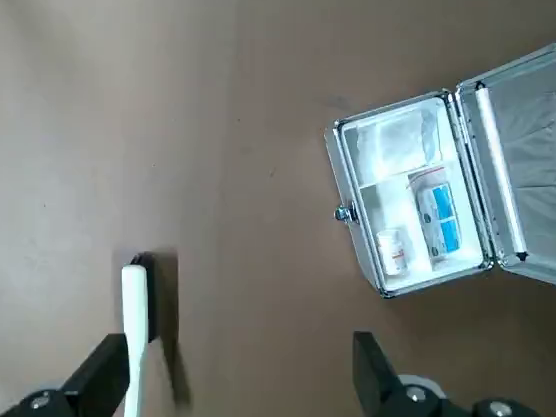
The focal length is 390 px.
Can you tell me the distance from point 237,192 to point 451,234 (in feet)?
1.06

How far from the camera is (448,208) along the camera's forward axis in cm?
53.7

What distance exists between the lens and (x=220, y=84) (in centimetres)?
60.8

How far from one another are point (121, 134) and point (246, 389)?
0.47 m

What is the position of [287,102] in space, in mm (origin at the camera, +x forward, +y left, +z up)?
(612, -15, 169)

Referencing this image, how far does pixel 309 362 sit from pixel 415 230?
0.960 ft

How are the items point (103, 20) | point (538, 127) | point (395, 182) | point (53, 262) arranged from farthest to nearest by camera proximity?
point (53, 262), point (103, 20), point (395, 182), point (538, 127)

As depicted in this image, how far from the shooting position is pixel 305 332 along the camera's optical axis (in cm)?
65.2

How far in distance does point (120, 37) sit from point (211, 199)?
296mm

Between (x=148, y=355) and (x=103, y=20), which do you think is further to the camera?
(x=148, y=355)

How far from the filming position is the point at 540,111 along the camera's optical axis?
409mm

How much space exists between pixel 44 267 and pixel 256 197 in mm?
378

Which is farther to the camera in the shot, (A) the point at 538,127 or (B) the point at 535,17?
(B) the point at 535,17

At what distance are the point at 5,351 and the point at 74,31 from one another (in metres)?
0.55

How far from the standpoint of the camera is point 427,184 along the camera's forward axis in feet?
1.75

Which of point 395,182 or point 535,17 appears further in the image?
point 535,17

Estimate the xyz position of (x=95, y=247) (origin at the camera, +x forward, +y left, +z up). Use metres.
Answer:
(0.635, 0.304, -0.065)

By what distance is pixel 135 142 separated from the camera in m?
0.62

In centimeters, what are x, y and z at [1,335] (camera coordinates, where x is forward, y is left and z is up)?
(64.8, 47.5, -21.8)

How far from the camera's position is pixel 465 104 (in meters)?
0.50

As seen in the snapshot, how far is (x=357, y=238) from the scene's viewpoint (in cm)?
57.4

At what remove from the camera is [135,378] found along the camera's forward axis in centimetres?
58.7

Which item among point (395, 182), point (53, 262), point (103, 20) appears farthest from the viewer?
point (53, 262)
